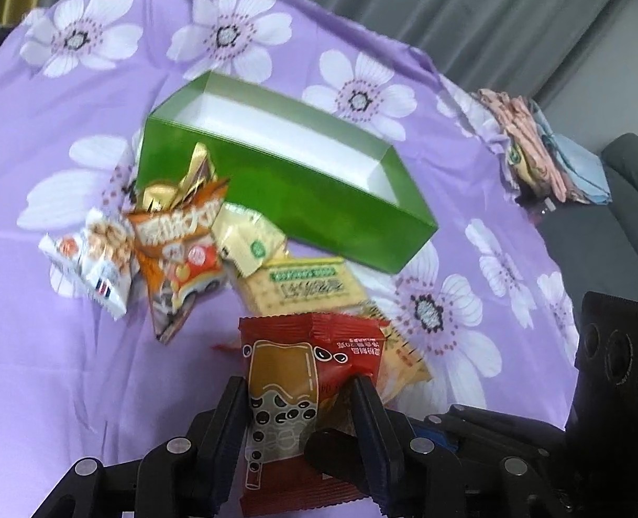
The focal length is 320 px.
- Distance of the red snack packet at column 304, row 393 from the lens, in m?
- 0.105 m.
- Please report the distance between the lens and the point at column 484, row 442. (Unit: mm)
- 116 mm.
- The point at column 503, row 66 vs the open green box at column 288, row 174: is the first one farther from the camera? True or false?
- True.
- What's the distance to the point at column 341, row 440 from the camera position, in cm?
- 9.7 cm.
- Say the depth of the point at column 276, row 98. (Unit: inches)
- 14.7 in.
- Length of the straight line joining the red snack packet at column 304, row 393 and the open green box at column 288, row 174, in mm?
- 178 mm.
